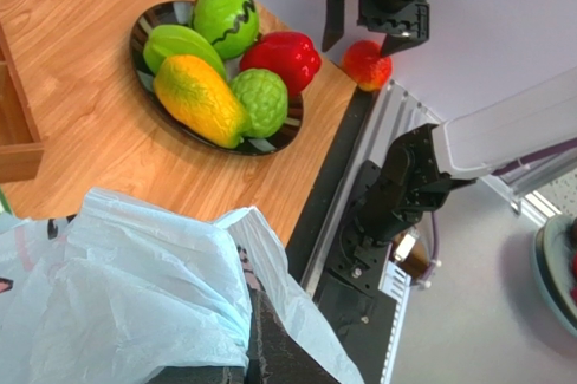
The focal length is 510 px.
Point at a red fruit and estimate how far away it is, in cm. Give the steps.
Pixel: (367, 65)
Edges: (350, 46), (385, 83)
Apparent size = √((385 − 350)² + (83 − 46)²) = 51 px
Real size ≈ 8.0 cm
Distance = focal length × real size ÷ apparent size = 510 × 8.0 ÷ 51 = 80.0 cm
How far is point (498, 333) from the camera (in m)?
0.681
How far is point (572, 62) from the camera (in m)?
0.715
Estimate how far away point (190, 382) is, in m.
0.084
